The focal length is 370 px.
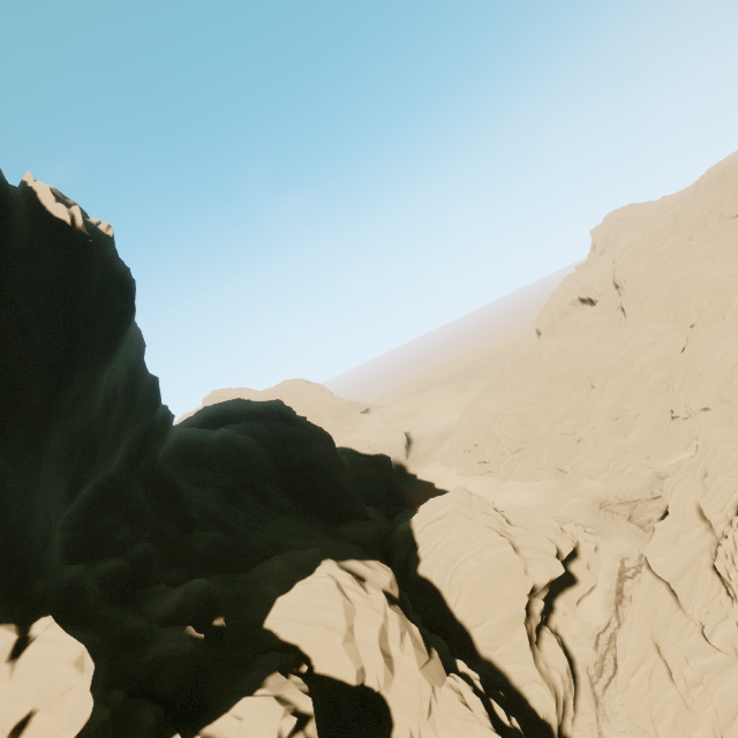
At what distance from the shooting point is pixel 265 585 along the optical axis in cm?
1889

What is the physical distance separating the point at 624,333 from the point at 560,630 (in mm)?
37792

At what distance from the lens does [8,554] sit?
11477 mm

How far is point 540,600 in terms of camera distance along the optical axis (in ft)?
86.1

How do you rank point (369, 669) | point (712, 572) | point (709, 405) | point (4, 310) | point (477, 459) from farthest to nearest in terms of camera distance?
1. point (477, 459)
2. point (709, 405)
3. point (712, 572)
4. point (369, 669)
5. point (4, 310)

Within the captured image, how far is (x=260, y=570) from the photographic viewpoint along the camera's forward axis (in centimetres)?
2016

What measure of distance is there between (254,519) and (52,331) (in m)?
17.4

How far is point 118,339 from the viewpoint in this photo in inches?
675

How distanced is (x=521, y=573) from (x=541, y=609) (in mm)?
4558

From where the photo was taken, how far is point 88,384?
16.4 metres

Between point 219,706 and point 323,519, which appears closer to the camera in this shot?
point 219,706

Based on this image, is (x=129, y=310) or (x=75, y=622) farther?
(x=129, y=310)

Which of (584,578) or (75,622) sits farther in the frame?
(584,578)

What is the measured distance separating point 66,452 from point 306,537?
15452 millimetres

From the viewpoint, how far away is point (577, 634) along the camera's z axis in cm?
2862

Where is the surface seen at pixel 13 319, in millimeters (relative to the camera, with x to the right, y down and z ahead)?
(-13851, -1908, 14367)

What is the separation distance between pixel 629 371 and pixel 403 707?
44.4m

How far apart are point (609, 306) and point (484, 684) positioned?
58.9m

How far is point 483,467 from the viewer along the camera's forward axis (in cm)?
5522

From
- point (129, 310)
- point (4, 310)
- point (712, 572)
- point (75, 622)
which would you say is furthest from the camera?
point (712, 572)

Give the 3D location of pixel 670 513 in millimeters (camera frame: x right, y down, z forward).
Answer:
(21234, 10191, 25984)

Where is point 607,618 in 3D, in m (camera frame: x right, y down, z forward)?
(18.82, 19.74, 29.17)

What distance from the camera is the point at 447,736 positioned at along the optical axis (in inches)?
617
